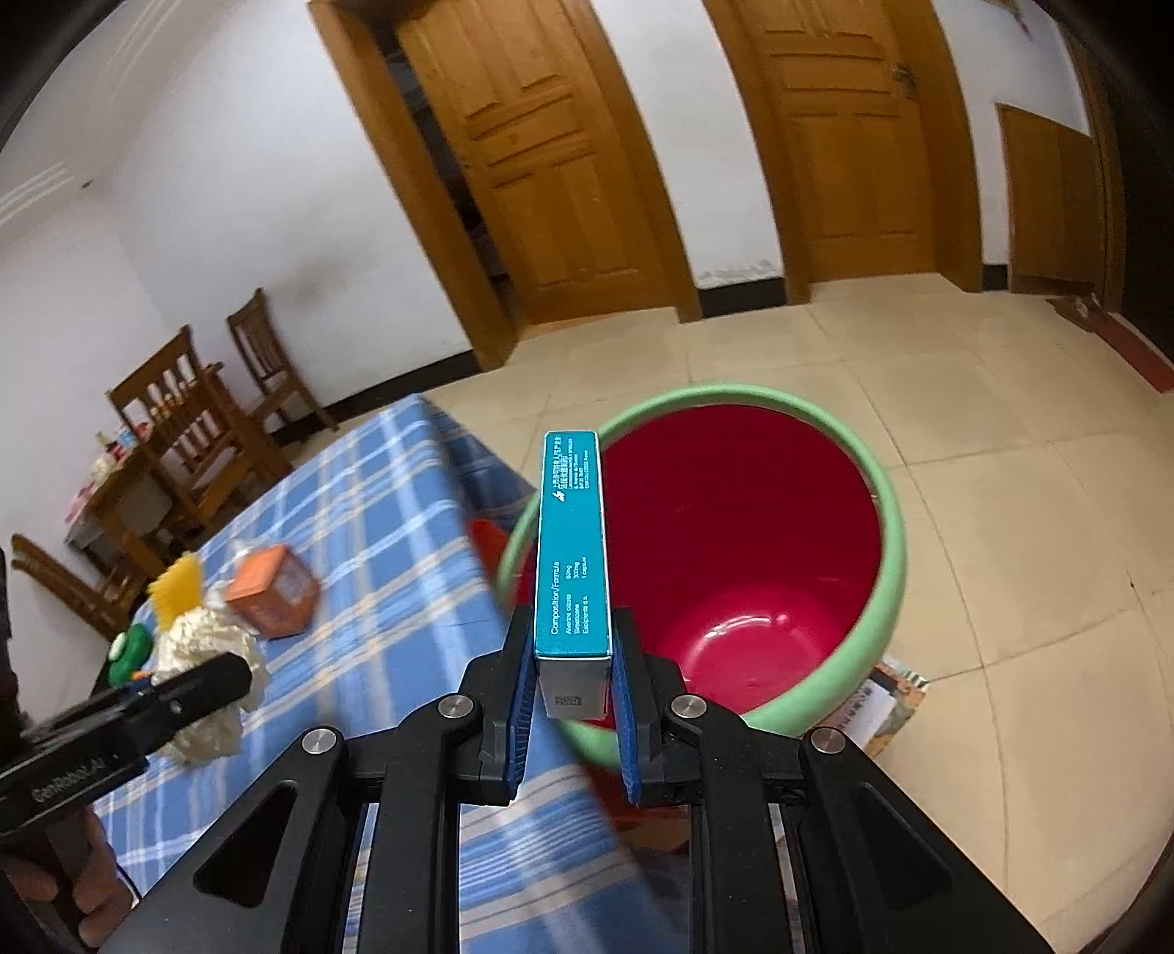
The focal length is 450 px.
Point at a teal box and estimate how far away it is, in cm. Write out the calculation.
Location: (571, 544)
Edges: (535, 576), (608, 575)
Span in pixels = √((608 − 535)² + (576 − 575)²) = 73 px
Physical span ≈ 1.9 cm
Depth = focal length × physical span ÷ span in pixels = 450 × 1.9 ÷ 73 = 11.7 cm
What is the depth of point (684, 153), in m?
1.187
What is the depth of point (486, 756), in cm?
6.7
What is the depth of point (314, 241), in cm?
154.7
